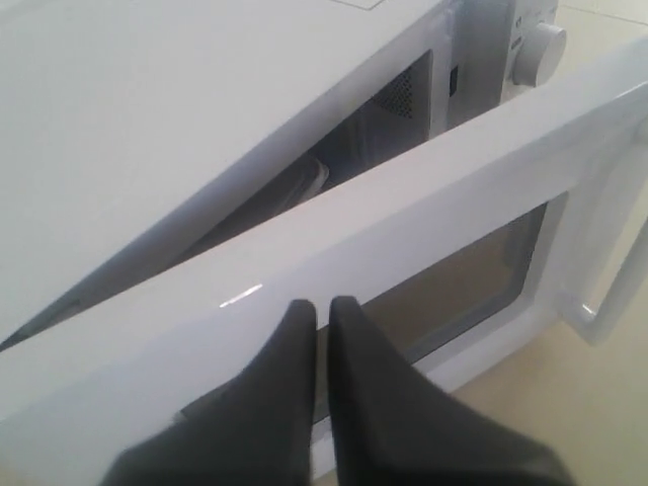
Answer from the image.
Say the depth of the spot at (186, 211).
Approximately 0.226 m.
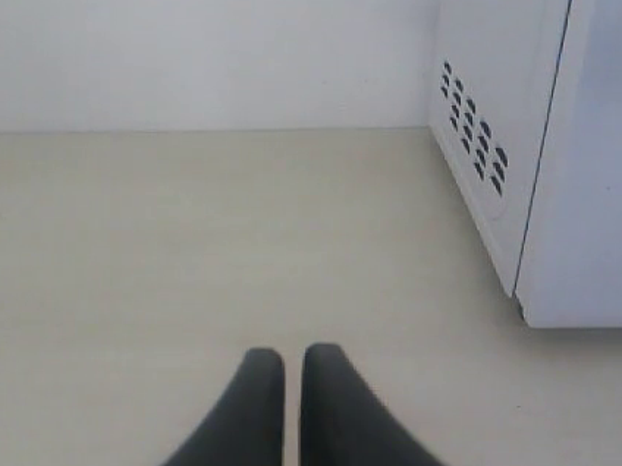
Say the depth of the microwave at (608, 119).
Approximately 0.244 m.
